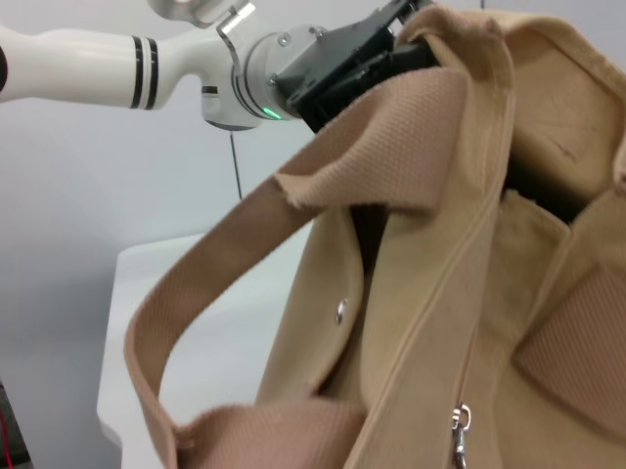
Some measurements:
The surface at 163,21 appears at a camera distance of 802mm.
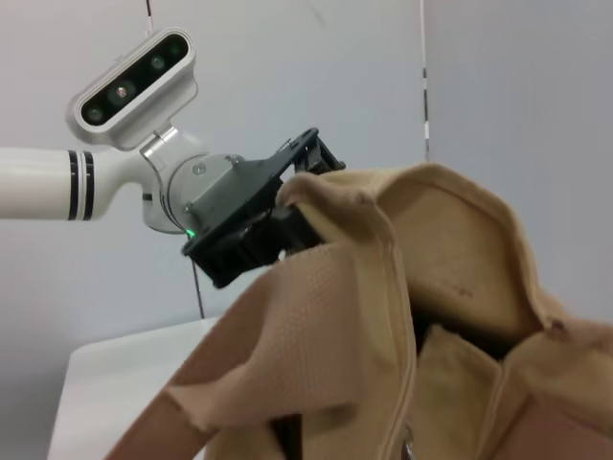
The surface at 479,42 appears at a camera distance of 796mm.
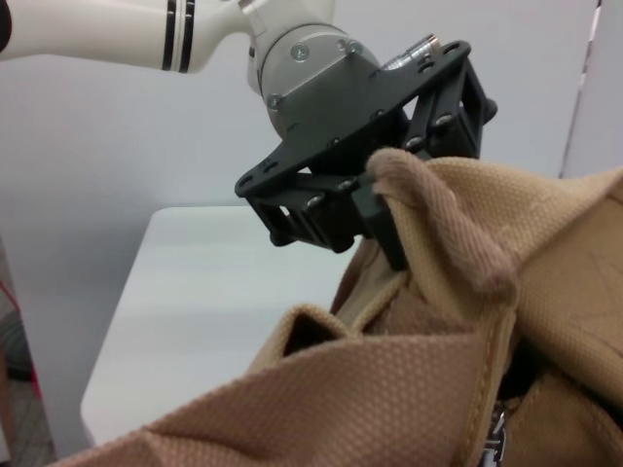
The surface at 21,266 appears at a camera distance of 845mm.
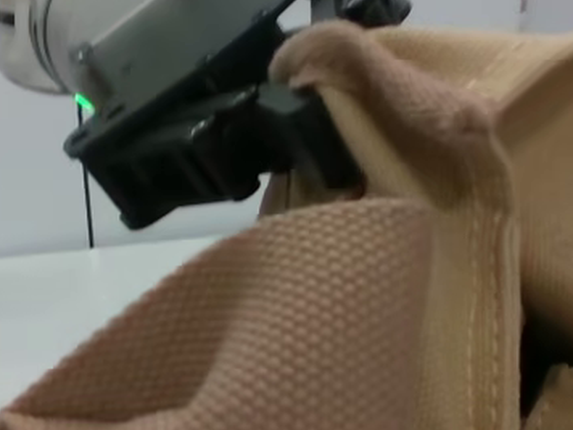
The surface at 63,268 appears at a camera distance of 821mm.
